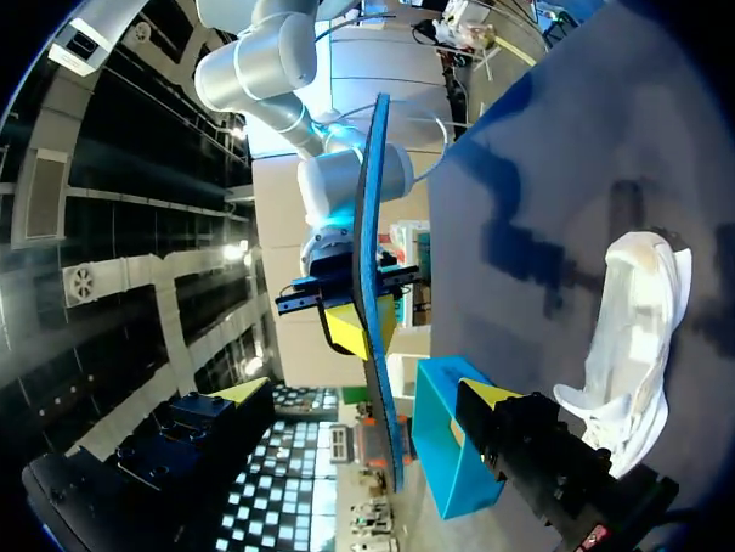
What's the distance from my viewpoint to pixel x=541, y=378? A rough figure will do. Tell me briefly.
From where the picture was taken, pixel x=541, y=378 is about 35 centimetres away.
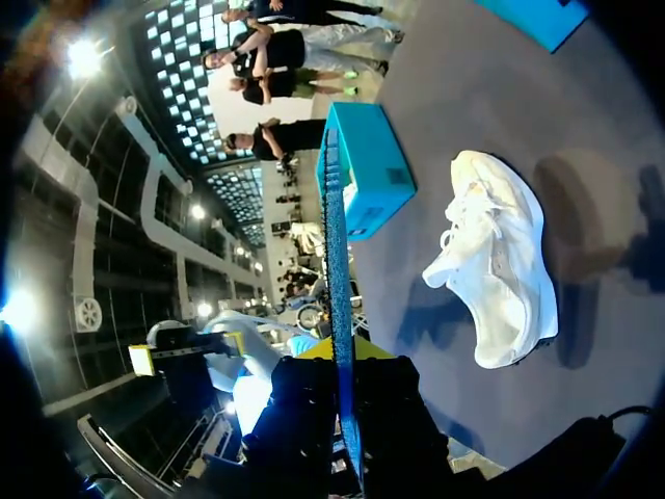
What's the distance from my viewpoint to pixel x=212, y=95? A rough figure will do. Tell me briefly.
From where the picture was taken, pixel x=212, y=95 is about 338 centimetres away.
